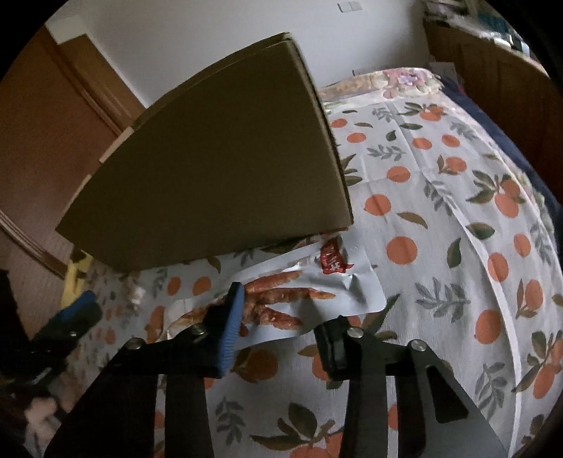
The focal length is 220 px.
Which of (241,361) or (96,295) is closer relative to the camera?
(241,361)

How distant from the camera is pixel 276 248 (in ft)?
0.545

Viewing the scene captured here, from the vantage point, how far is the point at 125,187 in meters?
0.111

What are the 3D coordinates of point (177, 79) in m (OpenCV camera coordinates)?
(-0.845, -1.328, 1.369)

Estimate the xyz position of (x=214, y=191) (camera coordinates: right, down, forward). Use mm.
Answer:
(-35, -24, 118)

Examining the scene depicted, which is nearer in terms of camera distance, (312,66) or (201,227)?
(201,227)

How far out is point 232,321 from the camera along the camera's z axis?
86mm

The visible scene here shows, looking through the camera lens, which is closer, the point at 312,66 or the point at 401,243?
the point at 401,243

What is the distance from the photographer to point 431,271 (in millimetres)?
105

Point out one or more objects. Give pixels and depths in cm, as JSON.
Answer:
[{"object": "open brown cardboard box", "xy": [211, 168], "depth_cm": 10.4}]

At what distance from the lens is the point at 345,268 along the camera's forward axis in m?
0.129

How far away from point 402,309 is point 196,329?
0.353 feet

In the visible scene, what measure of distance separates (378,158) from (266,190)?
120 millimetres

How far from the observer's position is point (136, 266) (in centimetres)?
22.1

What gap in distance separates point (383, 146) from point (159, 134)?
0.189 meters

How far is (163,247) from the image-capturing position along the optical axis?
0.177 m

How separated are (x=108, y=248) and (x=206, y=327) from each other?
7.39 inches

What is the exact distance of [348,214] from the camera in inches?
5.39
